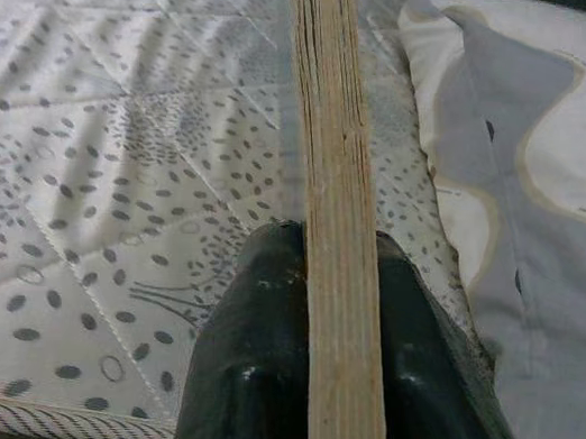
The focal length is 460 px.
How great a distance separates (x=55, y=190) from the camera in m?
0.234

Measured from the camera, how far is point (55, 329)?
19.2 cm

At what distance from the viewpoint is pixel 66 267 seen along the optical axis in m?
0.211

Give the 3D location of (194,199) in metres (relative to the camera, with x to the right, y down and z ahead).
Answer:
(-0.059, -0.012, 0.275)

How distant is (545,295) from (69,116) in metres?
0.312

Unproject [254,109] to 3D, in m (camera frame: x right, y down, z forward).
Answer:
(-0.031, -0.090, 0.372)

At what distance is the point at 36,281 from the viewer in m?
0.200

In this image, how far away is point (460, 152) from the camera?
1.372 ft

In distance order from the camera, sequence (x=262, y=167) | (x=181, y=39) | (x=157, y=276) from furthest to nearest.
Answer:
1. (x=181, y=39)
2. (x=262, y=167)
3. (x=157, y=276)

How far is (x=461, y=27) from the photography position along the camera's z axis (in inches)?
19.37

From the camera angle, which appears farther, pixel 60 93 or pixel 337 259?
pixel 60 93

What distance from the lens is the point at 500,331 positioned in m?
0.301

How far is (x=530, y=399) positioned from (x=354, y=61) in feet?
0.835

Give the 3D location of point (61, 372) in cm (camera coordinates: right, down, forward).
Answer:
(-9.3, 6.1, 18.3)

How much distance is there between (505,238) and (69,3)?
0.370 m

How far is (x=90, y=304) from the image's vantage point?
20.5 centimetres

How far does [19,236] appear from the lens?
21.0 cm

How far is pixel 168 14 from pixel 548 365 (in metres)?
0.397

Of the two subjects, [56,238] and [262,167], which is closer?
[56,238]

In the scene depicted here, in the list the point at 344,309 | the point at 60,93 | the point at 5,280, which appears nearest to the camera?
the point at 344,309

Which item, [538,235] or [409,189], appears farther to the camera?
[409,189]

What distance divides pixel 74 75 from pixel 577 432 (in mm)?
356

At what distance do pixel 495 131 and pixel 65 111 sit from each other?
330mm
